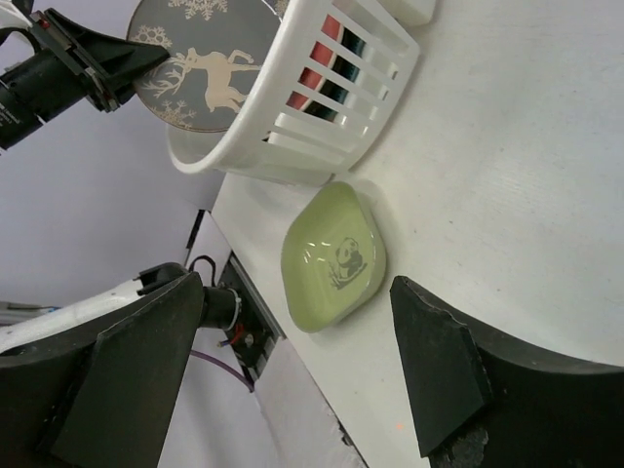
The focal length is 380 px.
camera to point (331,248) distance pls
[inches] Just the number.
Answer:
17.5
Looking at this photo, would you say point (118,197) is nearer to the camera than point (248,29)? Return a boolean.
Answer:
false
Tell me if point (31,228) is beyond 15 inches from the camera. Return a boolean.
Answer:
true
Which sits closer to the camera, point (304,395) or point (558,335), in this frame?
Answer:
point (558,335)
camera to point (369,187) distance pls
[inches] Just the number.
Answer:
16.4
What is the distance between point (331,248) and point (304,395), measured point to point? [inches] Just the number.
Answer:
6.7
